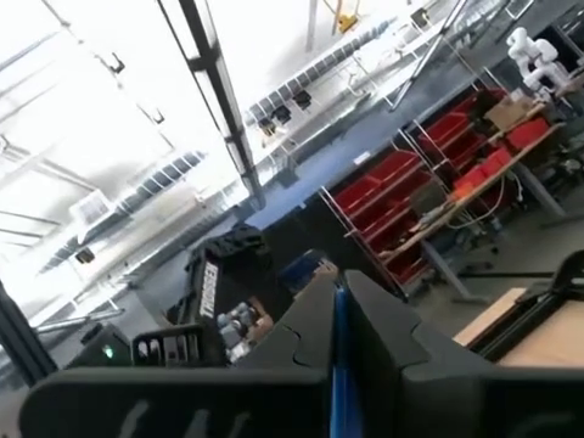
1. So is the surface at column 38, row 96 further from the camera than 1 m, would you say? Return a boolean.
true
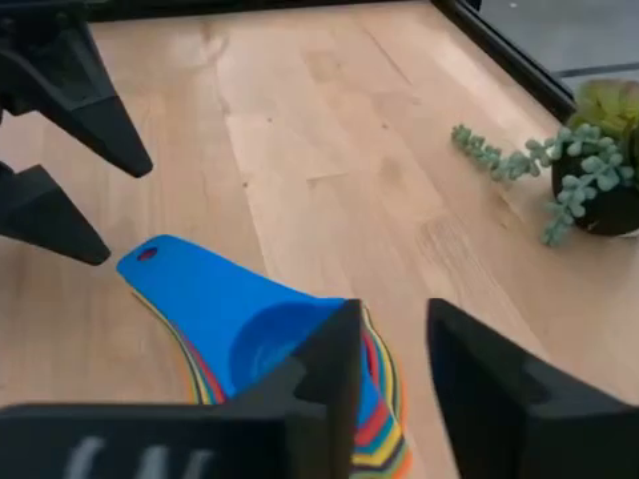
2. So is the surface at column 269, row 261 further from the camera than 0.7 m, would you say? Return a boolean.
false
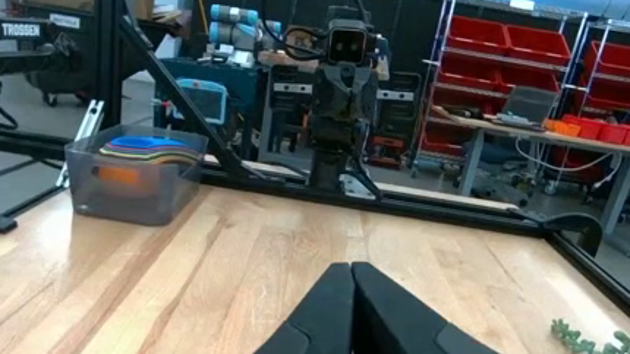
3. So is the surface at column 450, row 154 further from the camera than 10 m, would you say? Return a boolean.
false
